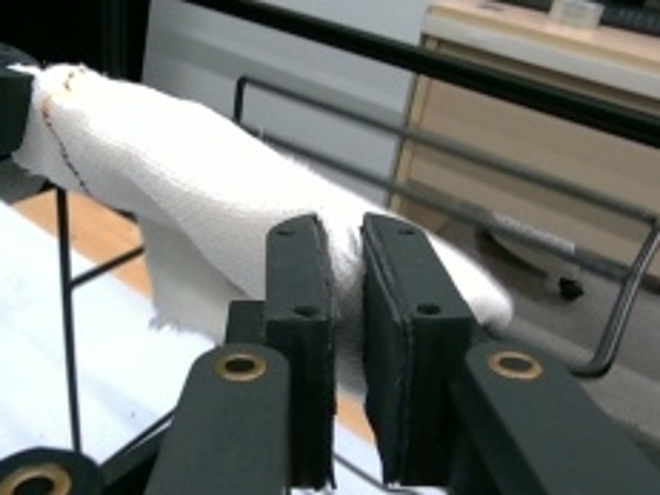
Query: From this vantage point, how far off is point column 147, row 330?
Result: 520 mm.
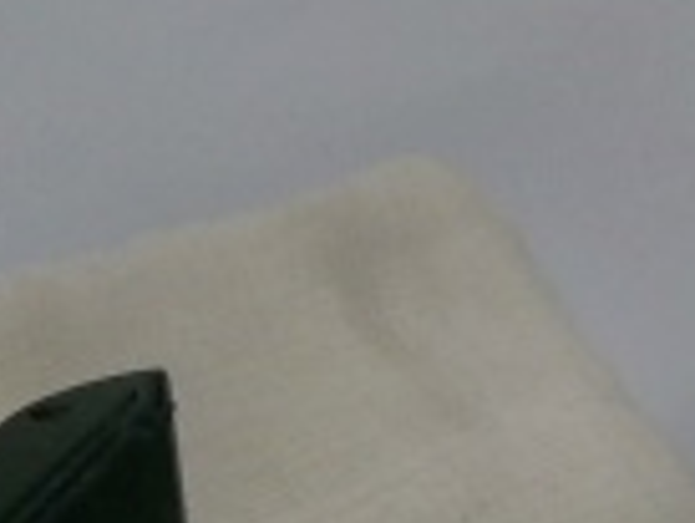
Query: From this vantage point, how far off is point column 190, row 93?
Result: 204 mm.
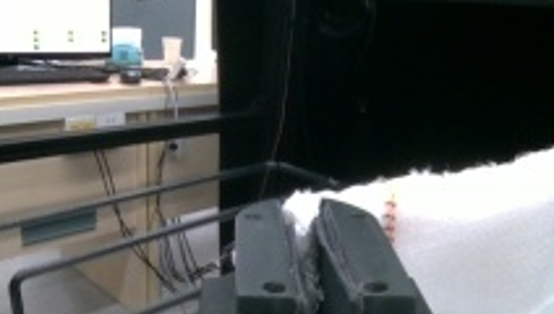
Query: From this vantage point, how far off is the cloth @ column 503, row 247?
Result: 148 mm.
